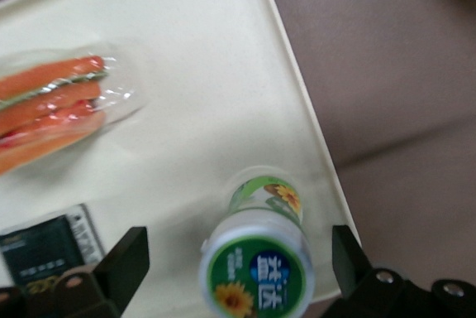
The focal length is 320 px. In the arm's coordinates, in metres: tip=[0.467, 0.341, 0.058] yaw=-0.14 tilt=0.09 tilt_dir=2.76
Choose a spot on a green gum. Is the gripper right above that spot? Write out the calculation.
Green gum: at (258, 273)
Going straight down, the gripper lands at: (243, 229)
Error right in the image ≈ 0.008 m
Error up in the image ≈ -0.016 m
Image right, in the arm's axes = (cos(yaw), sin(yaw)) = (cos(-0.14), sin(-0.14)) = (0.990, -0.140)
Image up, in the arm's axes = (-sin(yaw), cos(yaw)) = (0.140, 0.990)
Move = error right · image right + error up · image up = 0.008 · (0.990, -0.140) + (-0.016) · (0.140, 0.990) = (0.006, -0.017) m
Target = tip + move = (0.467, 0.341) + (0.006, -0.017) = (0.473, 0.324) m
Length of the move = √(0.006² + (-0.017)²) = 0.018 m
Lined up (within 0.02 m)? 0.018 < 0.02, so yes
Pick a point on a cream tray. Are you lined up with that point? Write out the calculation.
Cream tray: at (201, 45)
Going straight down, the gripper lands at: (243, 229)
Error right in the image ≈ -0.037 m
Error up in the image ≈ 0.097 m
Image right, in the arm's axes = (cos(yaw), sin(yaw)) = (cos(-0.14), sin(-0.14)) = (0.990, -0.140)
Image up, in the arm's axes = (-sin(yaw), cos(yaw)) = (0.140, 0.990)
Move = error right · image right + error up · image up = -0.037 · (0.990, -0.140) + 0.097 · (0.140, 0.990) = (-0.023, 0.101) m
Target = tip + move = (0.467, 0.341) + (-0.023, 0.101) = (0.444, 0.442) m
Length of the move = √((-0.023)² + 0.101²) = 0.104 m
Lined up (within 0.02 m)? 0.104 ≥ 0.02, so no
